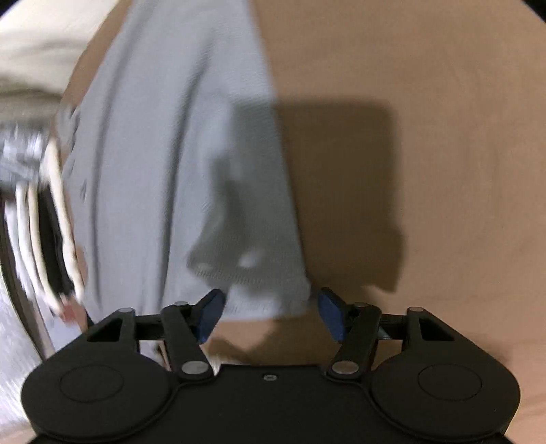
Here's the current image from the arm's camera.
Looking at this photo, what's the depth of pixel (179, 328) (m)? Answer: 0.078
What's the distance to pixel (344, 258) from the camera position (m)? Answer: 0.156
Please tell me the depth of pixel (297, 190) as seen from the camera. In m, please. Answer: 0.162
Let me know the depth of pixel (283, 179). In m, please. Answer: 0.162
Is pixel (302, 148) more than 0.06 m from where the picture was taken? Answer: Yes
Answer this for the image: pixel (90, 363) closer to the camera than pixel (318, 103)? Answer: Yes
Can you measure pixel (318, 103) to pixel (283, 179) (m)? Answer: 0.054
